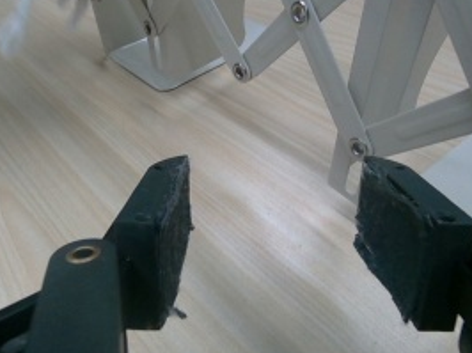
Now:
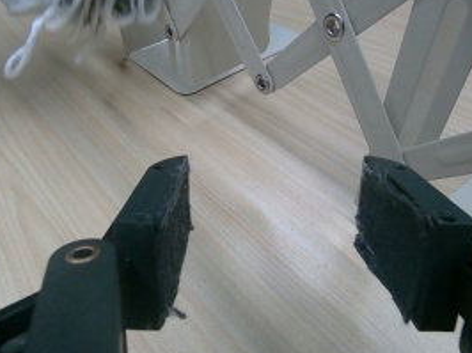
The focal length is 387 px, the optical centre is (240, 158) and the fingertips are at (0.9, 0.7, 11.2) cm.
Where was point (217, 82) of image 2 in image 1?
[195, 78]
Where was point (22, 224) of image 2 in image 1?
[6, 220]
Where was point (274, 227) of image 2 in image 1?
[251, 213]
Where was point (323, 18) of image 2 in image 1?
[290, 6]
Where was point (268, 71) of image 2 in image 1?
[245, 60]
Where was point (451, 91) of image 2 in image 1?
[403, 71]
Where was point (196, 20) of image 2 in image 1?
[173, 15]
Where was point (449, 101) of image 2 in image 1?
[403, 81]
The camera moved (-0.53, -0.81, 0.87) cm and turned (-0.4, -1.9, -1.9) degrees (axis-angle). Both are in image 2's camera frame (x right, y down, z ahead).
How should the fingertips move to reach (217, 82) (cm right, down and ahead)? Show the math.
Same point in image 1: (195, 78)
Lens distortion: small
With the camera's turn undone = (195, 78) rotated by (0.4, 1.9, 1.9) degrees = (211, 74)
Parallax in y = 74 - 82 = -8 px, too small to triangulate
Estimated depth: about 30.1 cm
Right of the camera = (x - centre x) * depth / focal length = (217 - 240) * 30.1 / 387 = -1.8 cm
Down from the camera = (y - centre y) * depth / focal length = (82 - 158) * 30.1 / 387 = -5.9 cm
Offset = (right, down, depth) - fingertips = (-1.8, -5.9, 30.1) - (0.9, 0.7, 11.2) = (-2.7, -6.6, 18.9) cm
Between the fingers? no
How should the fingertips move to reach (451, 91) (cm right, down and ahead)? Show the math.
Same point in image 1: (403, 71)
Lens distortion: small
With the camera's turn undone = (403, 71) rotated by (0.4, 1.9, 1.9) degrees = (422, 73)
Parallax in x = 422 - 451 = -29 px
Pixels from centre = 422 - 240 = 182 px
Depth = (focal length * move right - pixels from centre * move ahead) / parallax = (387 * (-0.53) - 182 * 0.87) / (-29) = (-205.11 - 158.34) / (-29) = -363.45 / (-29) = 12.5 cm
Right of the camera = (x - centre x) * depth / focal length = (451 - 240) * 12.5 / 387 = 6.8 cm
Down from the camera = (y - centre y) * depth / focal length = (91 - 158) * 12.5 / 387 = -2.2 cm
Offset = (right, down, depth) - fingertips = (6.8, -2.2, 12.5) - (0.9, 0.7, 11.2) = (5.9, -2.9, 1.3) cm
Between the fingers? no
